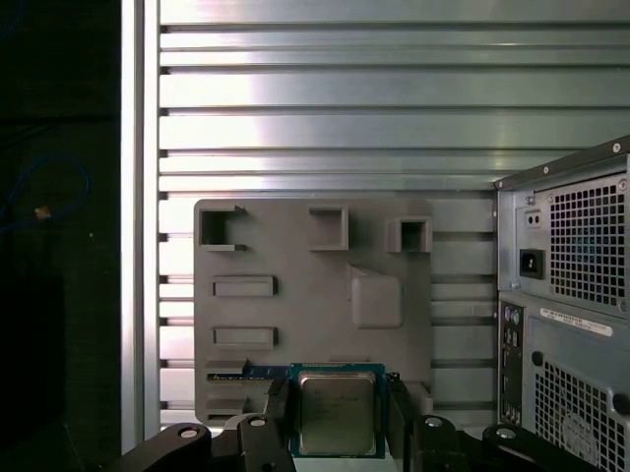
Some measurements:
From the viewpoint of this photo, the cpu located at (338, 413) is 148 mm away.
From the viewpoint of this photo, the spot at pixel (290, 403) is 142 mm away.
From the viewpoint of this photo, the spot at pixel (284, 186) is 368 mm away.
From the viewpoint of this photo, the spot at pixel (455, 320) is 365 mm away.
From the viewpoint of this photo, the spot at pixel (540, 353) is 284 mm away.
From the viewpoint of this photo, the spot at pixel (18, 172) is 1215 mm away.
